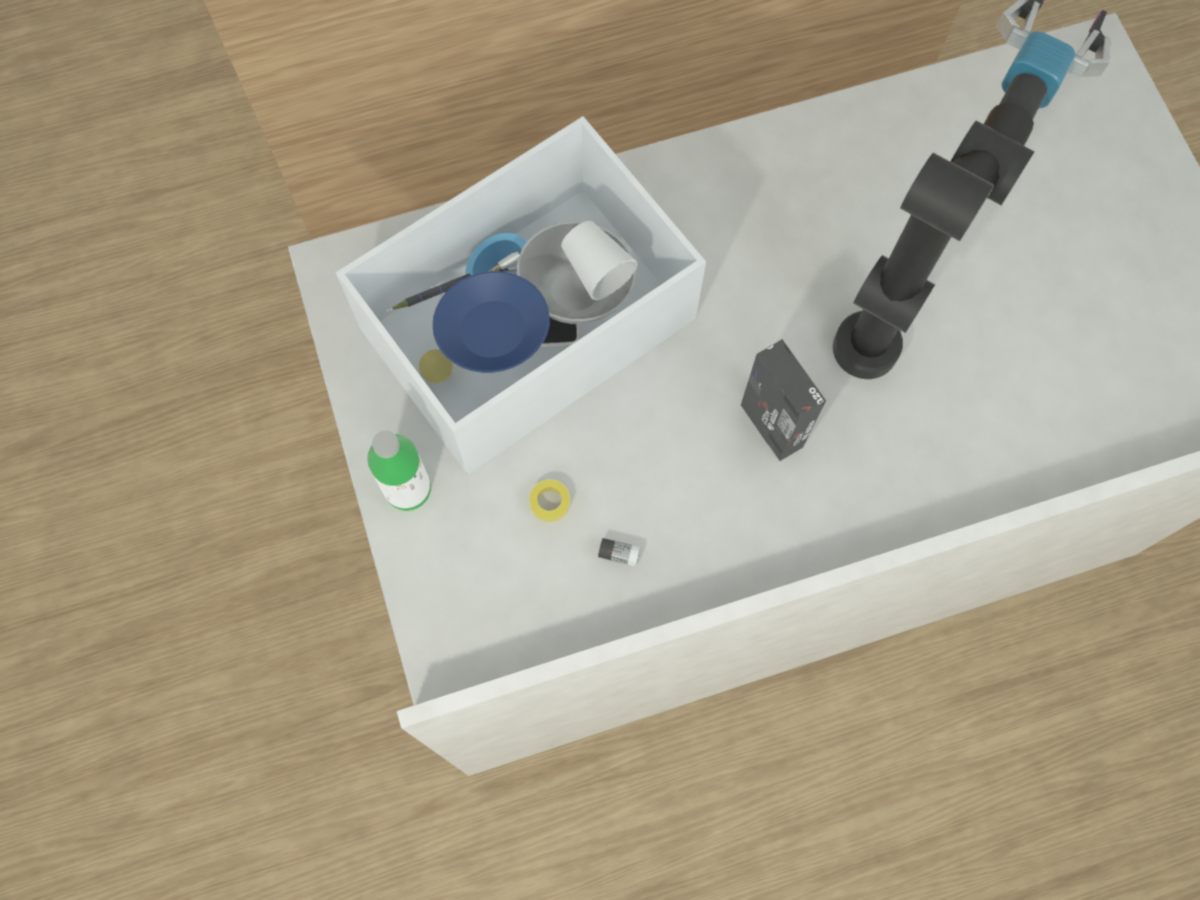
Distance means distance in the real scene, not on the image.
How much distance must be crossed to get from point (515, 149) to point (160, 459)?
0.898 m

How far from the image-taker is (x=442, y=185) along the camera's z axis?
235.8 cm

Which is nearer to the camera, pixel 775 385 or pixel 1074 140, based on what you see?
pixel 775 385

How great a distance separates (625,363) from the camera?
167.6 cm

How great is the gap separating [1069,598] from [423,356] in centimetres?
134.2

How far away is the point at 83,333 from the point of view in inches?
96.96

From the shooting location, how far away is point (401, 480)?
1502 millimetres

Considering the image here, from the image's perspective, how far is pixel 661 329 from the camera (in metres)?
1.655

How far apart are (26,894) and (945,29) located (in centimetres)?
230.3

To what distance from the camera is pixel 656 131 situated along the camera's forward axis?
2422 mm

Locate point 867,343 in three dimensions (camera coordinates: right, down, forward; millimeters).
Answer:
(348, -139, 1618)

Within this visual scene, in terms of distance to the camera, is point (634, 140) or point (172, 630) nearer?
point (172, 630)

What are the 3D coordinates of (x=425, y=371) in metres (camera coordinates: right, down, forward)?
(-0.230, -0.104, 1.641)

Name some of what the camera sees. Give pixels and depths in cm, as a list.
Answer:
- cup (598, 260): 155.1 cm
- bottle (398, 470): 148.7 cm

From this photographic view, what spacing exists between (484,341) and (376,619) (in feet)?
2.918

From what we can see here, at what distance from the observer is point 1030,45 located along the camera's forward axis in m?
1.445

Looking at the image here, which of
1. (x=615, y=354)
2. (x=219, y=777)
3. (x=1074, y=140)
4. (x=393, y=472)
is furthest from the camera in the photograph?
(x=219, y=777)

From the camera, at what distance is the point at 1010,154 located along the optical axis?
1372 millimetres
